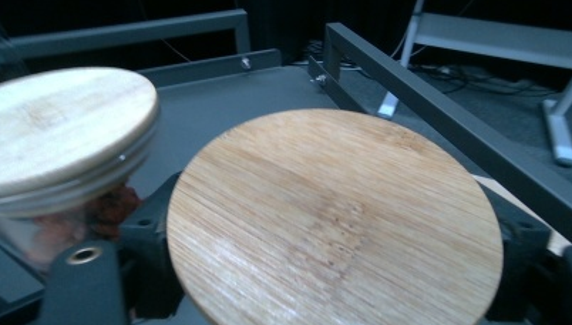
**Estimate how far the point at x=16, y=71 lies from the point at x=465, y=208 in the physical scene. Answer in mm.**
193 millimeters

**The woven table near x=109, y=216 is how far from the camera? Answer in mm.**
No woven table in this image

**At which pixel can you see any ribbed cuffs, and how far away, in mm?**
Not in the image

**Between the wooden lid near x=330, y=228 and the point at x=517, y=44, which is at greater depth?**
The point at x=517, y=44

